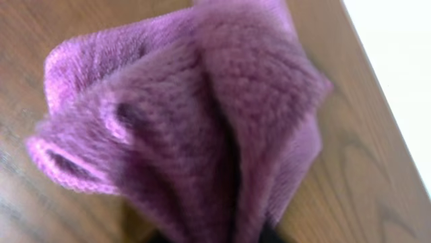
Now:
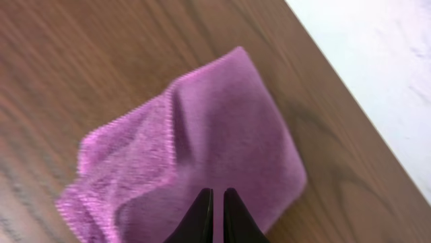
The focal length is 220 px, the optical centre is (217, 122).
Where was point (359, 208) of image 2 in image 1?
[359, 174]
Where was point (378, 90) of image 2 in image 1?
[397, 49]
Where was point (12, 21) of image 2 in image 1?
out of view
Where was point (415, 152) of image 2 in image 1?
[419, 121]
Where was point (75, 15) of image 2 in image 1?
out of view
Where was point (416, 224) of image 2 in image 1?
[404, 190]
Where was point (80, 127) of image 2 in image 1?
[33, 58]
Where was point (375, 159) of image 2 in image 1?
[379, 126]
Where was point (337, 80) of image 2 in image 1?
[355, 34]
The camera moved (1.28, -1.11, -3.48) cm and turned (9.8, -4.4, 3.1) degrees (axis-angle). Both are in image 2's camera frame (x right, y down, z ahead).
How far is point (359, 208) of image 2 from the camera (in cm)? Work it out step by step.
Match in image 1: (359, 174)
Lens distortion: small
Corrected for the turn = (359, 174) rotated by (-9.8, 4.4, -3.1) degrees = (397, 211)
Parallax in x = 397 - 359 = 38 px
Pixels from centre = 397 - 217 = 180 px
Depth = (focal length * move right - pixels from centre * move ahead) / parallax = (220 * 1.28 - 180 * (-3.48)) / 38 = (281.6 - (-626.4)) / 38 = 908 / 38 = 23.9 cm
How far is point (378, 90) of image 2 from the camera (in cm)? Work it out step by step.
Match in image 1: (397, 49)
Lens distortion: small
Corrected for the turn = (397, 49) rotated by (-9.8, 4.4, -3.1) degrees = (414, 75)
Parallax in x = 414 - 378 = 36 px
Pixels from centre = 414 - 217 = 197 px
Depth = (focal length * move right - pixels from centre * move ahead) / parallax = (220 * 1.28 - 197 * (-3.48)) / 36 = (281.6 - (-685.56)) / 36 = 967.16 / 36 = 26.9 cm
